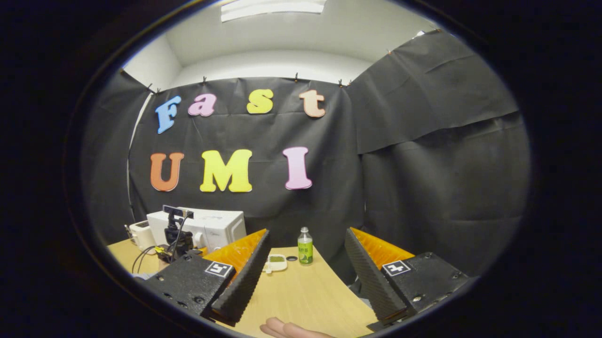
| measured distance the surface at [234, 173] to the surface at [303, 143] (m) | 0.493 |
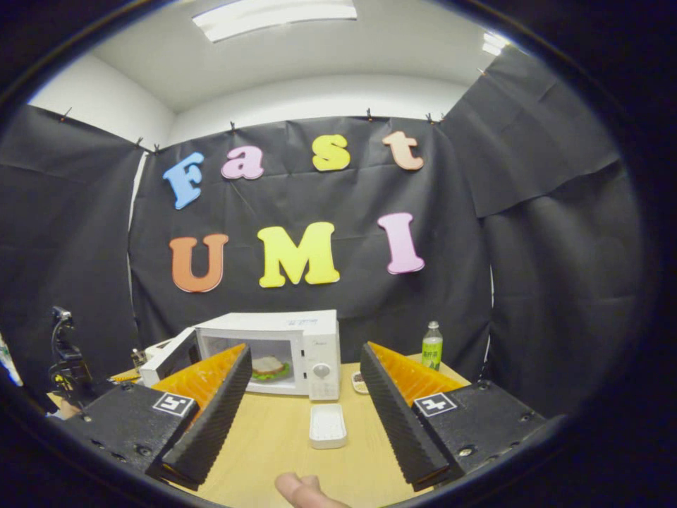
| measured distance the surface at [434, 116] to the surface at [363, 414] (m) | 1.750 |
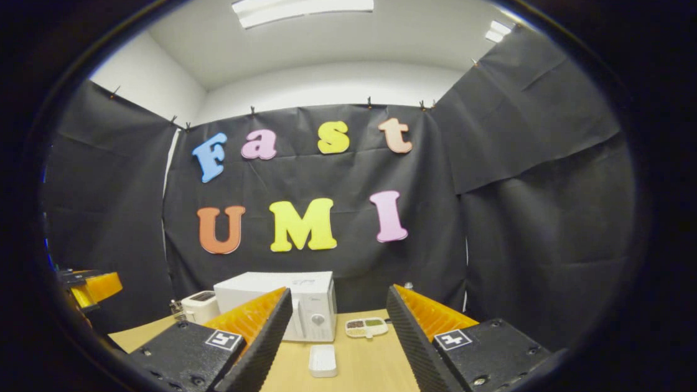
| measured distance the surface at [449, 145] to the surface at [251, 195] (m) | 1.256 |
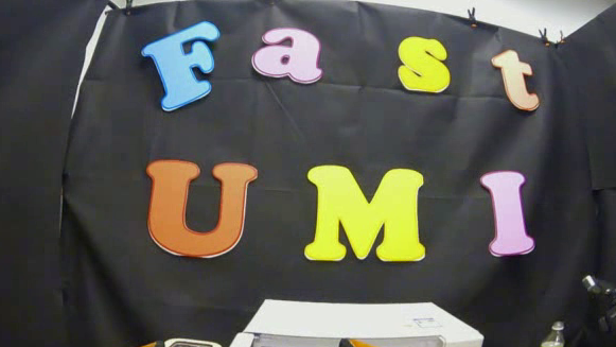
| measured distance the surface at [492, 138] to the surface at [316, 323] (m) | 0.815 |
